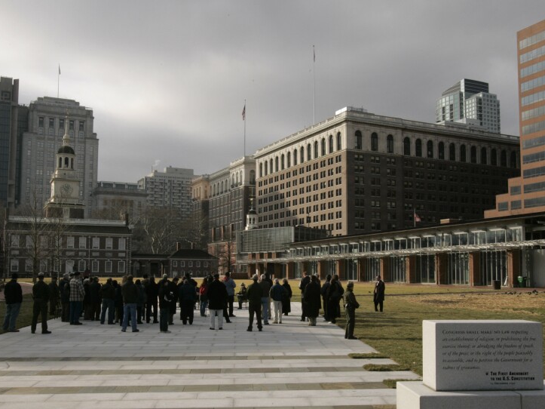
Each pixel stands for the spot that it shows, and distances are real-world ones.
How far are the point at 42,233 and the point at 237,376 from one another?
7473cm

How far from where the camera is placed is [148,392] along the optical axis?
34.1 feet

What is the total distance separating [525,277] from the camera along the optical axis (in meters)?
58.4

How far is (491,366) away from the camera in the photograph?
7953mm

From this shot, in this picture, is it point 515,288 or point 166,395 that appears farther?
point 515,288

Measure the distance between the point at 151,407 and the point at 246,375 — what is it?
10.1 feet

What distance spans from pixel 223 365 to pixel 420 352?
16.4 feet

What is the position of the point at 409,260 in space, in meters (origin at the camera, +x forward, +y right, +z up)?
(75.75, 17.70, -7.25)

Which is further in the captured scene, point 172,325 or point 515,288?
point 515,288

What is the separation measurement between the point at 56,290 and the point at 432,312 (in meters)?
16.5

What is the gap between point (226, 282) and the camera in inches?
988

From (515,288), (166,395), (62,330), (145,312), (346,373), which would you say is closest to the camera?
(166,395)

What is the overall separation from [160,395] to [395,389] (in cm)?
415

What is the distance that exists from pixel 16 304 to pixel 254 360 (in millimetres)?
10023

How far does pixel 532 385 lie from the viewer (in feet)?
26.3

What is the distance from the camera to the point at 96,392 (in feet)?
34.2

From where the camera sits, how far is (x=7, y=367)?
42.6 feet

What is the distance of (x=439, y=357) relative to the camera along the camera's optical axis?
7924 millimetres

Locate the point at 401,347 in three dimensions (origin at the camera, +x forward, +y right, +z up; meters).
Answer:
(15.70, 3.45, -3.82)

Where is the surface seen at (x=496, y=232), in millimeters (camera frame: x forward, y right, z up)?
(61227, 23451, -2886)

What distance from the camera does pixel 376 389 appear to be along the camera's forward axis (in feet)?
34.5

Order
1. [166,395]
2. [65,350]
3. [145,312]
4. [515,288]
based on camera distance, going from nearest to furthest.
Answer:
[166,395] → [65,350] → [145,312] → [515,288]

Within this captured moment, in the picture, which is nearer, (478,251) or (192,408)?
(192,408)
